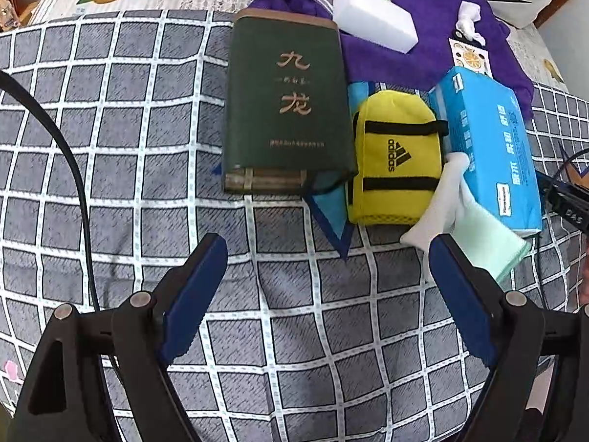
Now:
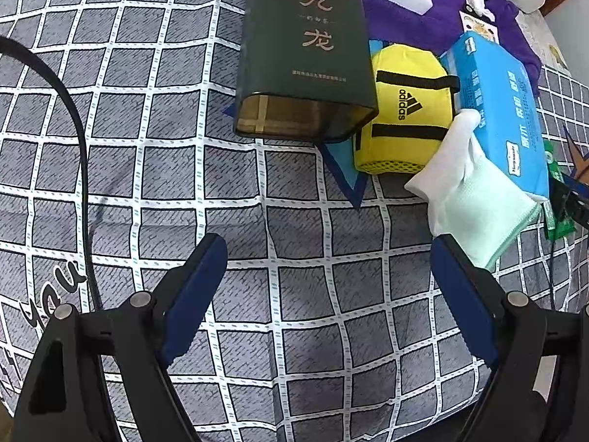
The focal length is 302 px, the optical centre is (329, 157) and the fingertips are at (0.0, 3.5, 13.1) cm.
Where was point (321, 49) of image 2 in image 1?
[299, 114]
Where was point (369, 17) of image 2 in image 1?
[353, 62]
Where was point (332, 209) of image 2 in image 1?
[320, 260]
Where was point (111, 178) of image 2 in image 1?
[112, 238]
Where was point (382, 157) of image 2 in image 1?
[375, 211]
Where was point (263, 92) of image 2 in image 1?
[244, 165]
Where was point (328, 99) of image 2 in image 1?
[308, 168]
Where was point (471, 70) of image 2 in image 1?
[460, 110]
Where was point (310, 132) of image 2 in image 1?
[297, 186]
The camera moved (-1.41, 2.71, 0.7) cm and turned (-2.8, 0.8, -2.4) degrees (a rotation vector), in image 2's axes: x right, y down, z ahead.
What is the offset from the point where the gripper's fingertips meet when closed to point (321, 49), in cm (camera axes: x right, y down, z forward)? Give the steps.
Same point in image 1: (299, 114)
Lens distortion: too large to triangulate
Depth by eye ≈ 16.4 cm
Right of the camera ≈ -0.4 cm
Down from the camera ≈ -6.1 cm
Offset = (right, down, depth) - fingertips = (-0.4, -6.1, 16.4) - (0.0, 3.5, 13.1) = (-0.4, -9.6, 3.3) cm
Would the fingertips close on that exact spot? no
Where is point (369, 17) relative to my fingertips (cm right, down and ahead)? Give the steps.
Same point in image 1: (353, 62)
Lens distortion: too large to triangulate
Depth by eye ≈ 24.0 cm
Right of the camera ≈ 3.5 cm
Down from the camera ≈ -12.1 cm
Offset = (right, down, depth) - fingertips = (3.5, -12.1, 24.0) - (0.0, 3.5, 13.1) = (3.5, -15.6, 10.9) cm
Would the fingertips close on that exact spot? no
